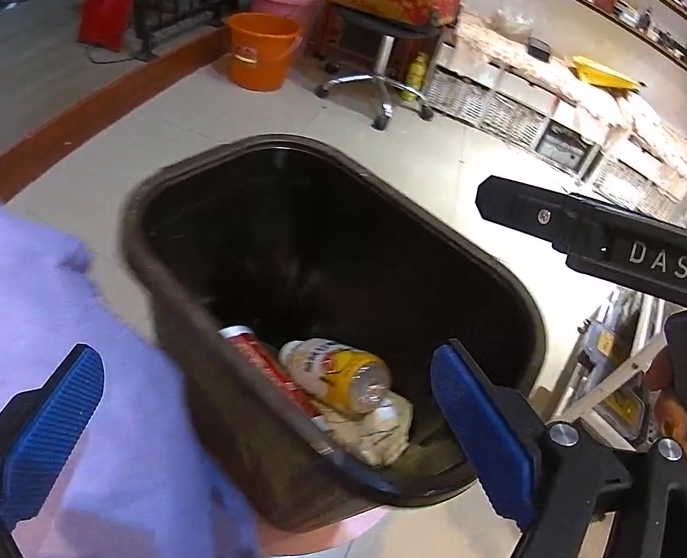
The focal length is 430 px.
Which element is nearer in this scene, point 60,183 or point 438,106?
point 60,183

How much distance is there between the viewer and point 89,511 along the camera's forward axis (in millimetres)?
127

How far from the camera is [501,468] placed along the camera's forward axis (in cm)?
7.8

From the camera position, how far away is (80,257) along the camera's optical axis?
9.03 inches

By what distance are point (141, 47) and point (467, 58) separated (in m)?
1.352

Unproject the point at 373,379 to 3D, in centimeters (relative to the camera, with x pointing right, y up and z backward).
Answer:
(3.1, -10.0, -41.9)

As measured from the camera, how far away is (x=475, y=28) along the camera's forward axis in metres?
1.635

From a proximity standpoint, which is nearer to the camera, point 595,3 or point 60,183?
point 60,183

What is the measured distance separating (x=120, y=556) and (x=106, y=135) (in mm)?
1449

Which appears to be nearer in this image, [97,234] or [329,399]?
[329,399]

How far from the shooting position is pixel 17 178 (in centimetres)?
95.5

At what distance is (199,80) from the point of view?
5.194ft

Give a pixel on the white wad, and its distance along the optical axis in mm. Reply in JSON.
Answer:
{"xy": [373, 430], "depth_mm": 435}

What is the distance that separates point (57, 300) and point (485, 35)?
6.433ft

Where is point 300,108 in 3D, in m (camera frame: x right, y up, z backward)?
(-0.160, 0.670, -1.601)

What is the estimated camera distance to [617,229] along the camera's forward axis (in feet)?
0.434

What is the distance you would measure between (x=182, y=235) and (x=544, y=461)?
0.335 meters

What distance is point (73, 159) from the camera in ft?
3.690
